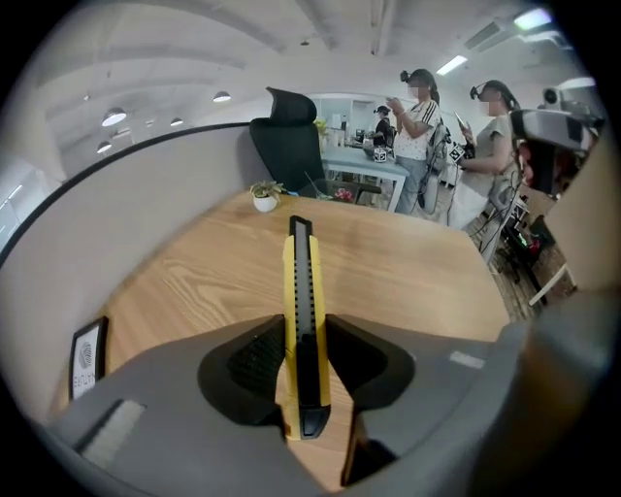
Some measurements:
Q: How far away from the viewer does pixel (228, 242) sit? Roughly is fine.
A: About 30 cm
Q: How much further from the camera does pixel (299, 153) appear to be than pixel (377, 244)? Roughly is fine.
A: About 38 cm
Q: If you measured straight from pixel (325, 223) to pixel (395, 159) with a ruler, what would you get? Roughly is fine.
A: About 113 cm
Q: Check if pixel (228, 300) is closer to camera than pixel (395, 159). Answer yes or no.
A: Yes
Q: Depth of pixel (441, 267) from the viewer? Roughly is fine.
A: About 23 cm
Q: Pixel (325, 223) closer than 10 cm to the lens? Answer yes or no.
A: No
